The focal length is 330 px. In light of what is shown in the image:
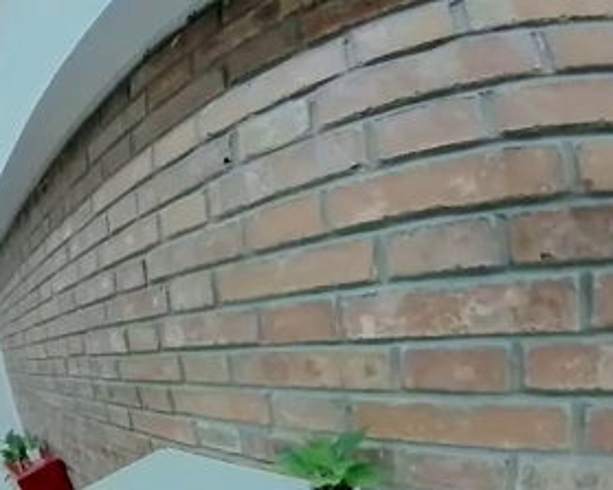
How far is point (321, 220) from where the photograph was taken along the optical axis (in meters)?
0.375

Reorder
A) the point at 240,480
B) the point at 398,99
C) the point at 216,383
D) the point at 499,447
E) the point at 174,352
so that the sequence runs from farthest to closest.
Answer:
the point at 174,352
the point at 216,383
the point at 240,480
the point at 398,99
the point at 499,447

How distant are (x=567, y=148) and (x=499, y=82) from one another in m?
0.086

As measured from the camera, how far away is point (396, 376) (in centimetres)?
31.3

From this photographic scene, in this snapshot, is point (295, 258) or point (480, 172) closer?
point (480, 172)

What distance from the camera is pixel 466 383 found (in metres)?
0.275

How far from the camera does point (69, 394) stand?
0.811 m

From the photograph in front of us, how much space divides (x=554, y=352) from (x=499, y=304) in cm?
6.6

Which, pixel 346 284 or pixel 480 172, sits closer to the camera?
pixel 480 172

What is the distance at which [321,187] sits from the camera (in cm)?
37.9

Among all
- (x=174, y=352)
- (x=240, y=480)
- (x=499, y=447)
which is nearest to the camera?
(x=499, y=447)

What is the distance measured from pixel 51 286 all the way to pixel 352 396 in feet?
3.055

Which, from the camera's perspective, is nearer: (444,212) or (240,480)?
(444,212)

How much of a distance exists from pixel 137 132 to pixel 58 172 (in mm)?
405

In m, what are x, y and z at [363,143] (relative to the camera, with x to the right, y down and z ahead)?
(0.057, -0.106, 0.356)

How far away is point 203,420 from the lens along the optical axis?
47.3 centimetres

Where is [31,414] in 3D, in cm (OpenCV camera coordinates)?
(-128.0, 65.2, 114.3)

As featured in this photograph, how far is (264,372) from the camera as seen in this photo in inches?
16.01

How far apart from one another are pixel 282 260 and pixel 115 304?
1.395 feet

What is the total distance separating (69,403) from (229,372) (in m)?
0.776

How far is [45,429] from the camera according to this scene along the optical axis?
40.72 inches

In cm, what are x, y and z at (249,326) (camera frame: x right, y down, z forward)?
(-7.5, 10.2, 42.2)

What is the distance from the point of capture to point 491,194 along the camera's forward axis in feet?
0.934
